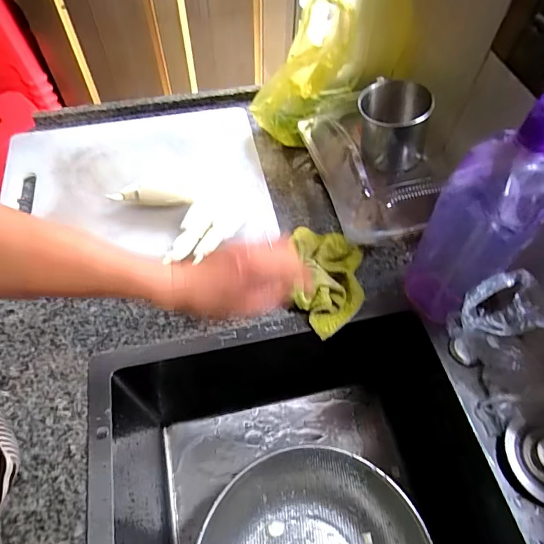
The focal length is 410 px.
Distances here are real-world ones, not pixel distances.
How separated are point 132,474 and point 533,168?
0.609m

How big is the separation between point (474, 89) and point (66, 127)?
593 millimetres

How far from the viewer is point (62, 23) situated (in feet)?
4.863

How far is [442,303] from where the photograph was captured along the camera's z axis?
476 millimetres

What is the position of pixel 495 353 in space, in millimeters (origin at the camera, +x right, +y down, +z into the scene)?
(224, 82, 416)

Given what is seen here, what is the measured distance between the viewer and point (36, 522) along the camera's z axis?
0.378m

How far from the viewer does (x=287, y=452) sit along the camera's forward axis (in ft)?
1.743

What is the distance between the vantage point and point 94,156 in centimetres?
63.5

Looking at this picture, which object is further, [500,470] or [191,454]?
[191,454]

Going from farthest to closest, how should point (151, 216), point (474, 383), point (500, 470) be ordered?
point (151, 216)
point (474, 383)
point (500, 470)

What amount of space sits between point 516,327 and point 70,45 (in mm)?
1761

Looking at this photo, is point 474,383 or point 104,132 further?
point 104,132

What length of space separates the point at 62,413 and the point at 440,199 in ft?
1.460

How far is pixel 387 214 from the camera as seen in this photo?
56.2 centimetres

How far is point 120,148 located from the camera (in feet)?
2.149

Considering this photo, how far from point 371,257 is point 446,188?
0.157 metres

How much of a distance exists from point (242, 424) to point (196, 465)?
0.084 meters

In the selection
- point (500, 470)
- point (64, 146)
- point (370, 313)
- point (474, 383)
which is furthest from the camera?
point (64, 146)

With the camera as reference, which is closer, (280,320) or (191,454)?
(280,320)

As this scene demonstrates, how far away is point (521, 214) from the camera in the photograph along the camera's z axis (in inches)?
13.33

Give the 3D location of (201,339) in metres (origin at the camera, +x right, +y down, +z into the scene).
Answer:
(-0.081, 0.077, 0.474)

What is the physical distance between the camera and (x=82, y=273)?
32.7 centimetres

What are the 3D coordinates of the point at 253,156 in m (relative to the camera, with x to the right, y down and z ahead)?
(-0.027, -0.170, 0.612)
